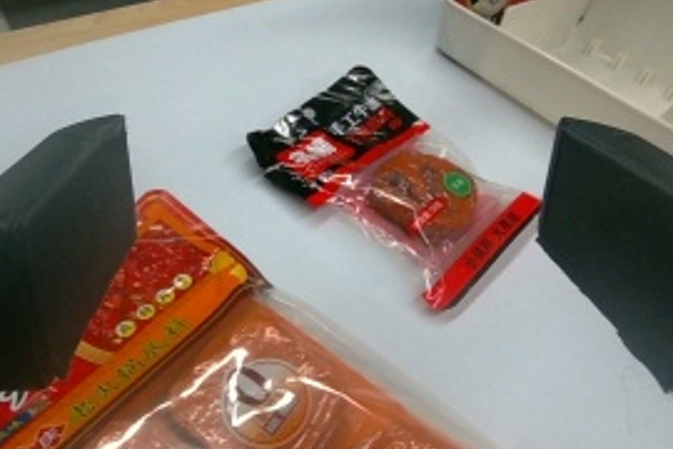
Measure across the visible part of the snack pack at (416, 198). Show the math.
Real size ≈ 15.3 cm
Opposite edges: (301, 108), (495, 261)
Size in pixels = √((495 − 301)² + (261 − 108)²) = 247 px
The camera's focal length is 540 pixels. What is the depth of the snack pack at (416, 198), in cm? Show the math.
Depth = focal length × real size / size in pixels = 540 × 15.3 / 247 = 33.4 cm
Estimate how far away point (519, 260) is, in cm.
30.3
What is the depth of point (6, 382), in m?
0.071
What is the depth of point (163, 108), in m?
0.365
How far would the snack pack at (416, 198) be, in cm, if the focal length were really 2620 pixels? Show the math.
Depth = focal length × real size / size in pixels = 2620 × 15.3 / 247 = 162.3 cm
